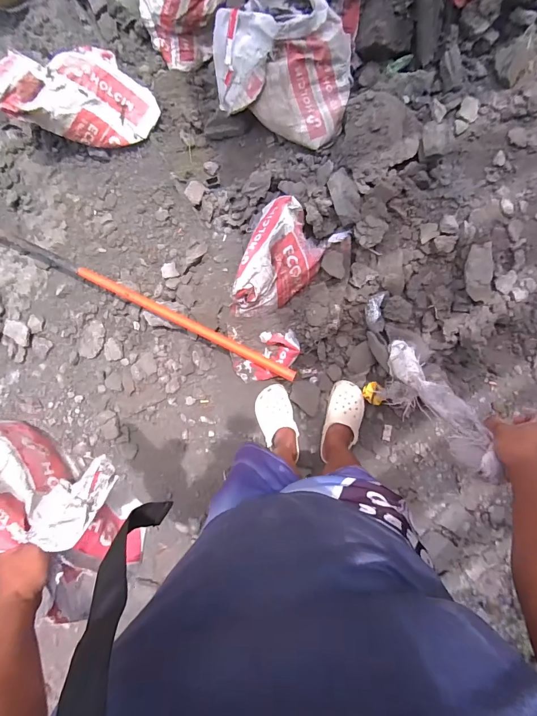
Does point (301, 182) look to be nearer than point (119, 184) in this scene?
Yes

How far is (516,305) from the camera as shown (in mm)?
1256

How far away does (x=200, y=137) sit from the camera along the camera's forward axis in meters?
1.42

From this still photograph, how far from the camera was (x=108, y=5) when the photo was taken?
4.921ft

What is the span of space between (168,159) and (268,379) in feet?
3.16

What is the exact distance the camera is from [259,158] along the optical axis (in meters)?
1.33

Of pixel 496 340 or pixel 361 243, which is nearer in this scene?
pixel 361 243

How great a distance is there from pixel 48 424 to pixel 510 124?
6.883ft

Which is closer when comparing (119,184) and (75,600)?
(75,600)

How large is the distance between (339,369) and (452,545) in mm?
808

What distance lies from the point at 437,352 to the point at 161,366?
1.04 metres

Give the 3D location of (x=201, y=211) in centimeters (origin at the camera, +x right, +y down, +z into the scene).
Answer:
(-25.8, -56.2, 139.0)

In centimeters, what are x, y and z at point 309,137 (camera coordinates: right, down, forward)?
(13.5, -73.3, 120.3)

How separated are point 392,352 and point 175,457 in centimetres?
89.2

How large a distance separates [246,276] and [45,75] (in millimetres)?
1106

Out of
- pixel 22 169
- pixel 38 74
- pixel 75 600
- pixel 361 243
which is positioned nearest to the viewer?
pixel 75 600

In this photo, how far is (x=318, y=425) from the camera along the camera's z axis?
1331mm

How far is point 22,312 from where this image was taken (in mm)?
1581

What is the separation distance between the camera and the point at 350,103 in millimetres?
1159

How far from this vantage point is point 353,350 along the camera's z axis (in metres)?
1.27

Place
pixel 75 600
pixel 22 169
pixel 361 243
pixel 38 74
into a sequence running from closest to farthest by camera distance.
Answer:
pixel 75 600 < pixel 361 243 < pixel 38 74 < pixel 22 169

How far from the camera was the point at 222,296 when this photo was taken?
1.30 m

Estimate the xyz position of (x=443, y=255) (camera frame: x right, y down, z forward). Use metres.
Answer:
(0.582, -0.343, 1.206)
